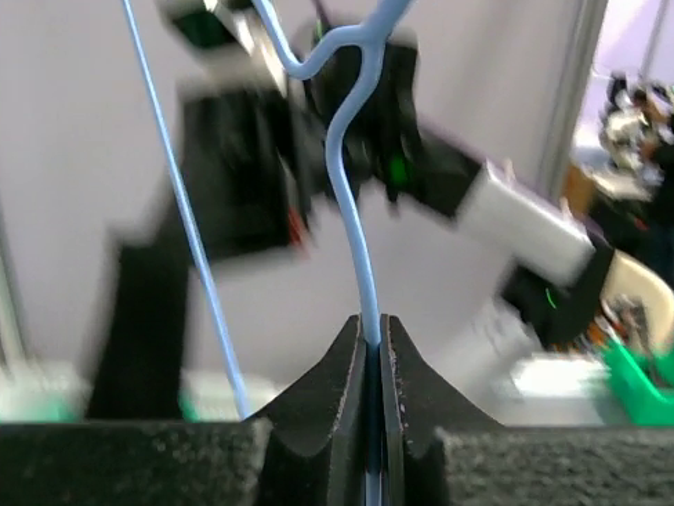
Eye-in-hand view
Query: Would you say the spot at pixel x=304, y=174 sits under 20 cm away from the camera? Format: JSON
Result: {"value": false}
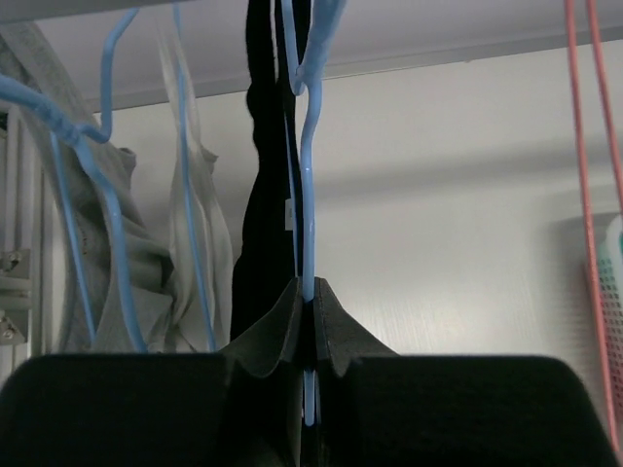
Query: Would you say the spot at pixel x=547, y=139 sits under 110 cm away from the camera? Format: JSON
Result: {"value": true}
